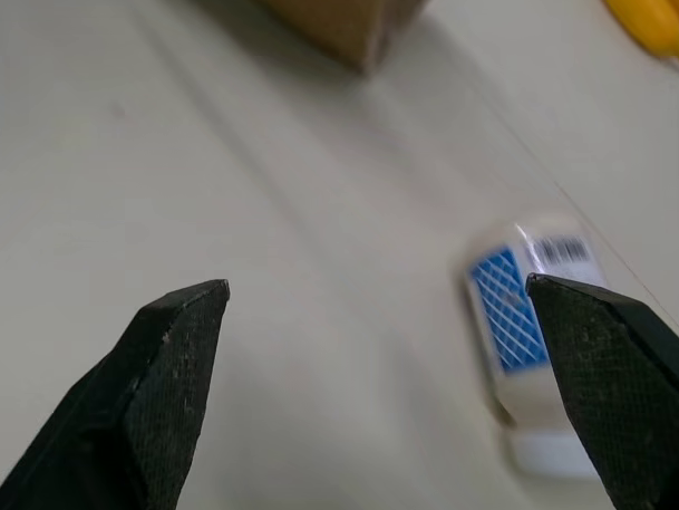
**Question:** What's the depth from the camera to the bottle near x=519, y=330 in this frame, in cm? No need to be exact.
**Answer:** 18 cm

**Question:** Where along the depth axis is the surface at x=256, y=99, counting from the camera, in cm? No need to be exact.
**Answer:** 23 cm

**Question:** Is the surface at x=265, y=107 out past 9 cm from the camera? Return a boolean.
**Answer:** true

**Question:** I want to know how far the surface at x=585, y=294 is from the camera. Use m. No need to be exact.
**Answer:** 0.08 m

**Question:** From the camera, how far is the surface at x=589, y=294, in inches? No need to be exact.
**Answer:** 3 in

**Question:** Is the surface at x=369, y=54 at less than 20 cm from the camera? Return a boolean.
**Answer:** false

